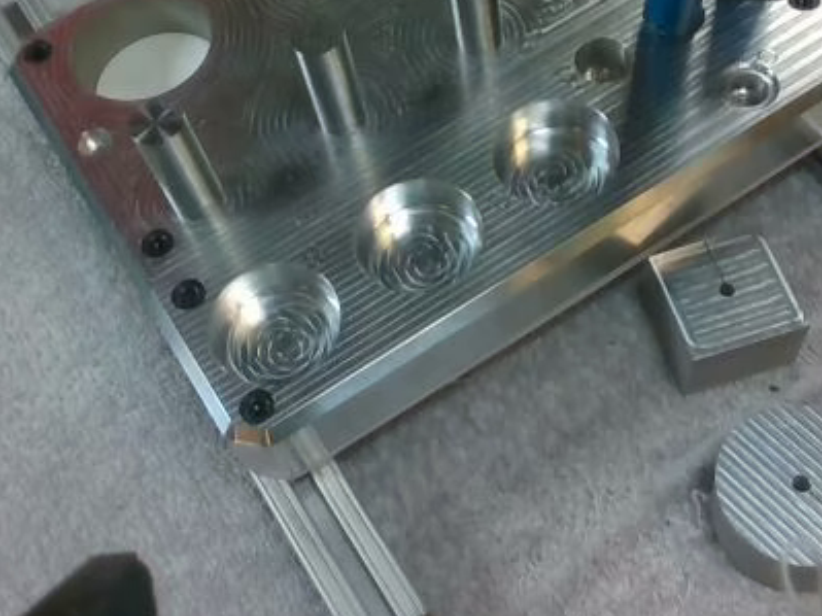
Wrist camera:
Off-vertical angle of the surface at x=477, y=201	88 deg
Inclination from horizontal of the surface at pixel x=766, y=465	2 deg
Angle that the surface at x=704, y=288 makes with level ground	2 deg
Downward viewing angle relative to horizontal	62 deg
